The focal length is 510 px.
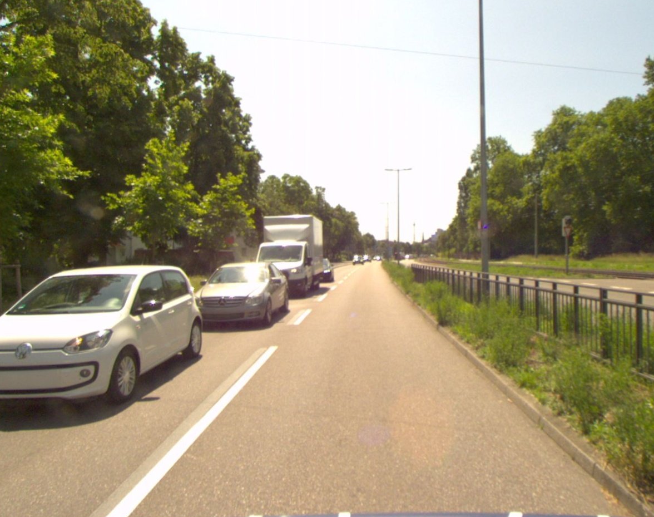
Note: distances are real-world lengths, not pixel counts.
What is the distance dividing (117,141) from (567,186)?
58.2m

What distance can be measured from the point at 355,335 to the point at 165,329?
15.0ft

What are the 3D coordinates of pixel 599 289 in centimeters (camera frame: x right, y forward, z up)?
(1180, 2149, -134)

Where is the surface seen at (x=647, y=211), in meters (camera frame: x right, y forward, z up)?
(37.24, 57.48, 5.48)

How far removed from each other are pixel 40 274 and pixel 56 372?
15.4 meters

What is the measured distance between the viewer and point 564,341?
22.6 feet

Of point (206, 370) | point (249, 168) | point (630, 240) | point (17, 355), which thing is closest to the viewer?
point (17, 355)

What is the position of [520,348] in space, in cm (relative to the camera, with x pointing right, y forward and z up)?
(263, 678, -122)

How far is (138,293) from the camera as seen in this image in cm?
638

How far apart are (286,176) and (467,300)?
54.4 metres

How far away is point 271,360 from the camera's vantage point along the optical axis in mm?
8229

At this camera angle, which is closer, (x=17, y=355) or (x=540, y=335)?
(x=17, y=355)

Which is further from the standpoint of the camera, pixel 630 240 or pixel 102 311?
pixel 630 240

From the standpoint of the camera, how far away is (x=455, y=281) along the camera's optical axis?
46.1 feet

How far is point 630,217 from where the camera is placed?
5830 cm

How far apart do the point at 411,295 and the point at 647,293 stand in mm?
9772

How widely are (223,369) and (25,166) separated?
635cm

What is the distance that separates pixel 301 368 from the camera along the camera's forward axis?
761 cm

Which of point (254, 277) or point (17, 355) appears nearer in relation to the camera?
point (17, 355)

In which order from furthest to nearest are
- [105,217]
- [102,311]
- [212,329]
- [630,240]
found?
[630,240] → [105,217] → [212,329] → [102,311]

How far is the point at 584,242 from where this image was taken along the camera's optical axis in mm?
71395

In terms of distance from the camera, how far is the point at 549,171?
7028 cm

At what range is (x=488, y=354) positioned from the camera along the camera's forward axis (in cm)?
731
